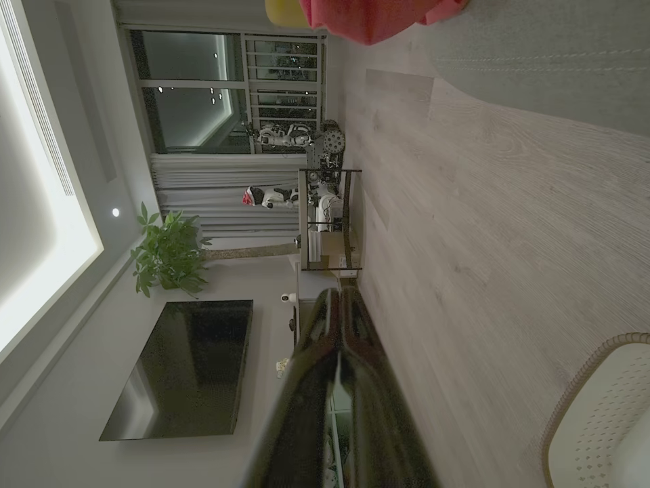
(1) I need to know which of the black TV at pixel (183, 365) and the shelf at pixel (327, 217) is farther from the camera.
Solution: the shelf
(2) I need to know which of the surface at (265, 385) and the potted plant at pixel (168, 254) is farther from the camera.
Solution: the potted plant at pixel (168, 254)
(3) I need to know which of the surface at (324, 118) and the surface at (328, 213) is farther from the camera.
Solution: the surface at (324, 118)
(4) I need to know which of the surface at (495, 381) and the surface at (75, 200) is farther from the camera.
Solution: the surface at (75, 200)
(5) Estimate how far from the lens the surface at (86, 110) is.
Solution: approximately 3.60 meters
